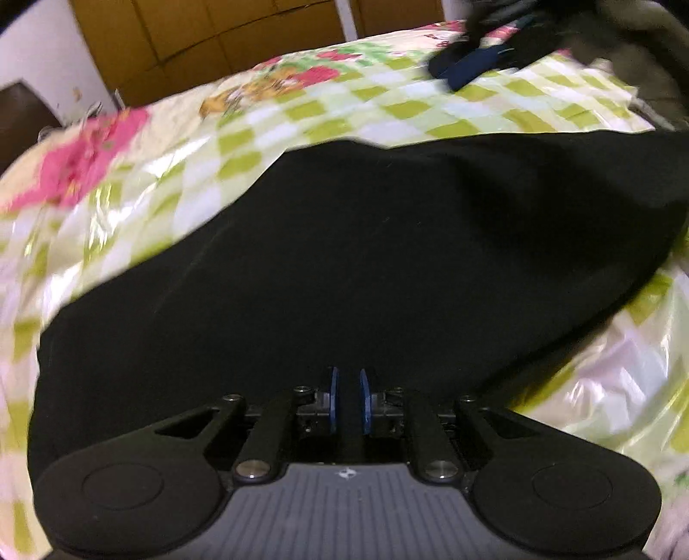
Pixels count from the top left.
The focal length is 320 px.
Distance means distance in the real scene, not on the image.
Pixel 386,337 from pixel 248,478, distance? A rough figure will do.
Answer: Approx. 112 mm
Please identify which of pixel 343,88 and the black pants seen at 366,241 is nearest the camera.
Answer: The black pants seen at 366,241
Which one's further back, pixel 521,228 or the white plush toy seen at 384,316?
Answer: White plush toy not visible
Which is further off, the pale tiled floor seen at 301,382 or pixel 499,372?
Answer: Pale tiled floor not found
